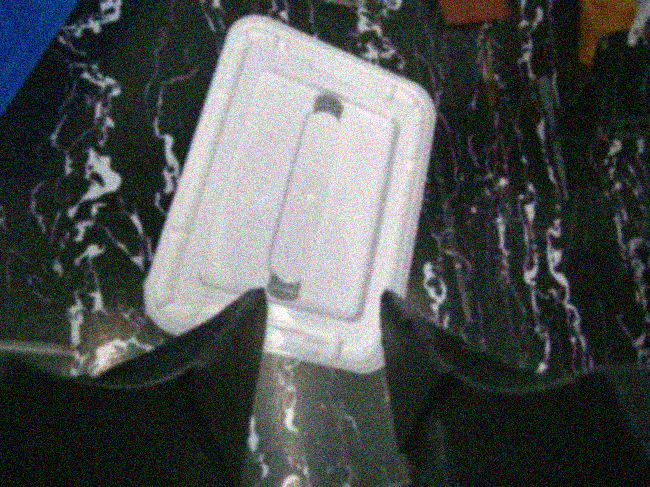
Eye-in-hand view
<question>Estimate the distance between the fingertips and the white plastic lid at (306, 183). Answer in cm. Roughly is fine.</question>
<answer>From the fingertips, the distance to the white plastic lid at (306, 183) comes to 23 cm.</answer>
